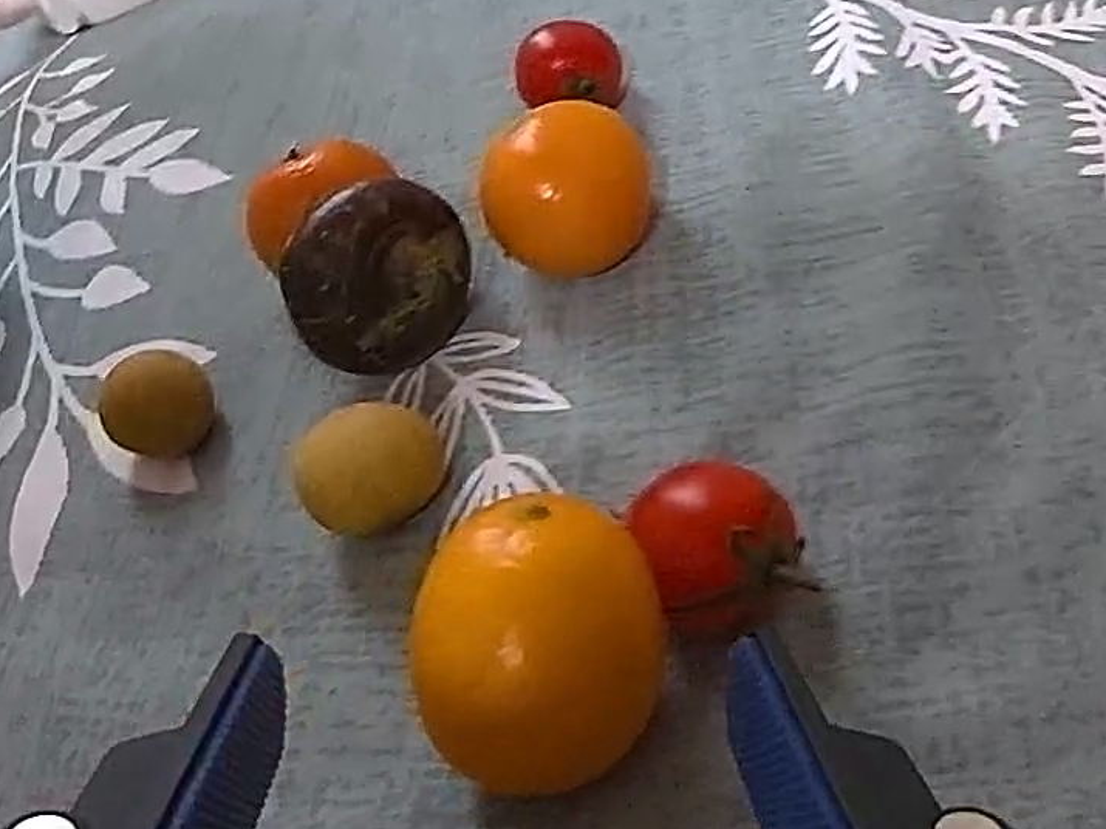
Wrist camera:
Input: Does the dark brown fruit @ <379, 254> measure less than 2 cm from side to side?
[1] Yes
[2] No
Output: 2
Input: Does the yellowish fruit @ <372, 464> measure less than 1 cm from side to side?
[1] No
[2] Yes
Output: 1
Input: Does the big round orange @ <534, 617> measure less than 1 cm from side to side?
[1] No
[2] Yes
Output: 1
Input: Range to the red tomato @ <570, 59>?
[1] 133.8 cm
[2] 41.9 cm
[3] 74.8 cm
[4] 23.4 cm
Output: 4
Input: From the camera, how far is the dark brown fruit @ <379, 254>?
[1] 33.6 cm
[2] 19.1 cm
Output: 2
